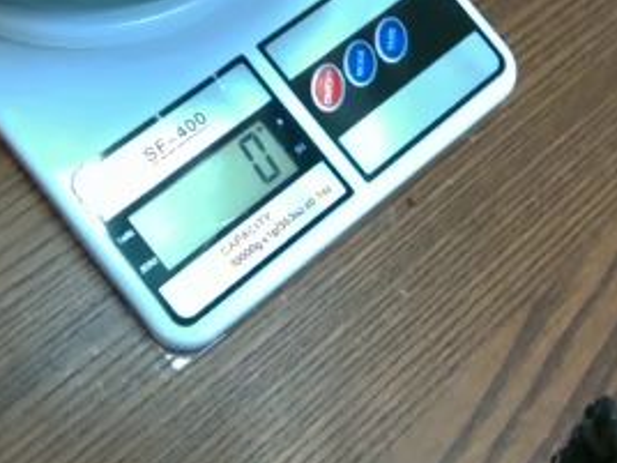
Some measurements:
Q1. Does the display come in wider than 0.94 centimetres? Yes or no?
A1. yes

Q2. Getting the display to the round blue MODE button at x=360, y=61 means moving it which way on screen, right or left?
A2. right

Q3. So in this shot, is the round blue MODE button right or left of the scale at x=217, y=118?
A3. right

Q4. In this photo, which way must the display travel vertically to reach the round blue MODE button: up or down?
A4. up

